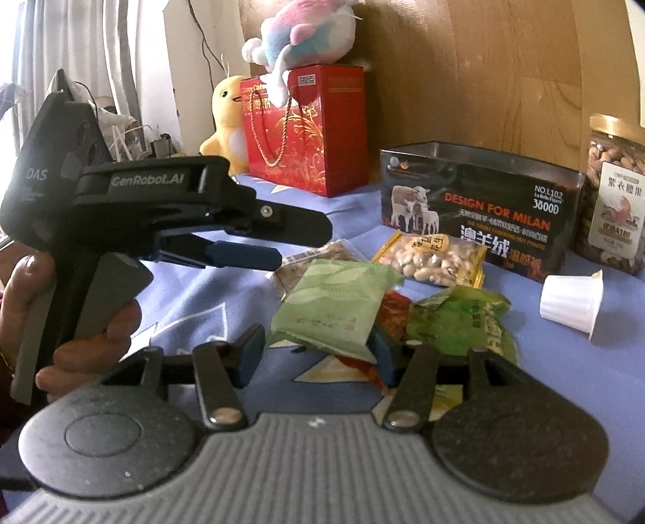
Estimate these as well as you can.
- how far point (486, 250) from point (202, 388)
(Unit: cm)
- 23.6 cm
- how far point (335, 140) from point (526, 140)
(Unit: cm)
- 27.1 cm
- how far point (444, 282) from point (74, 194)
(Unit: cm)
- 23.3 cm
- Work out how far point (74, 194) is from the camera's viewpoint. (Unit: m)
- 0.100 m
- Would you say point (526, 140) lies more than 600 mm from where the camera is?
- nope
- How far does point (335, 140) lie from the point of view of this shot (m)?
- 0.404 m
